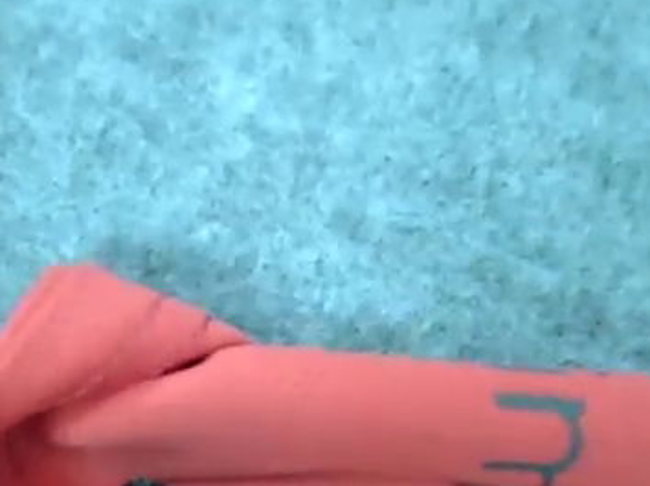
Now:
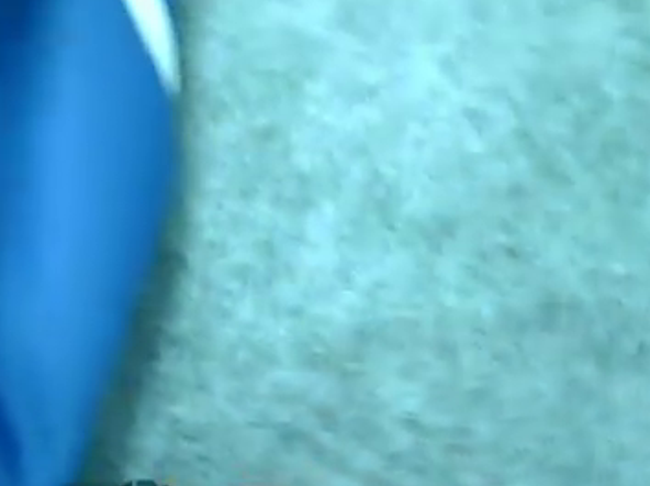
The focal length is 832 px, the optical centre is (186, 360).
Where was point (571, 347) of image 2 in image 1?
[449, 26]
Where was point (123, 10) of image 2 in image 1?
out of view
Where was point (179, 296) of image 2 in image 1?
out of view
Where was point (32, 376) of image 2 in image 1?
out of view
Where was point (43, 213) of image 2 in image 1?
out of view
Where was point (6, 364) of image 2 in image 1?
out of view
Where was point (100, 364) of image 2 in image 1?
out of view
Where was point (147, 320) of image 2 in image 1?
out of view
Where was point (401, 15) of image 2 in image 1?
out of view
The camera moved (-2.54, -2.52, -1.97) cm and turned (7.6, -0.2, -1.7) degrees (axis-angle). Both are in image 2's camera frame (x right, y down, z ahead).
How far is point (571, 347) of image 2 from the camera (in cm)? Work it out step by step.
Match in image 1: (449, 26)
Lens distortion: small
Without the rotation = (449, 26) rotated by (-7.6, 0.2, 1.7) degrees = (449, 156)
Disparity in y = 156 - 347 = -191 px
Pixels from centre = 156 - 360 = -204 px
Depth = (focal length * move down - pixels from centre * move ahead) / disparity = (832 * (-2.52) - (-204) * (-1.97)) / (-191) = (-2096.64 - 401.88) / (-191) = -2498.52 / (-191) = 13.1 cm
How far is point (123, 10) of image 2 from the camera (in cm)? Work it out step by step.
Match in image 1: out of view, so can't triangulate
Depth by eye: about 11.1 cm
